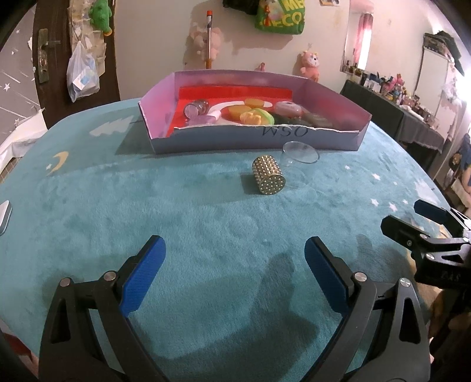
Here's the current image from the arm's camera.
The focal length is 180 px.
[request] If you stood behind the camera looking the way it points, which hand would be on the side of the purple box at column 350, row 121: left or right?
[A] left
[B] right
[reply] B
[request] Pushing it toward the image centre, which direction does the purple box at column 350, row 121 go: right or left?
[A] left
[B] right
[reply] A
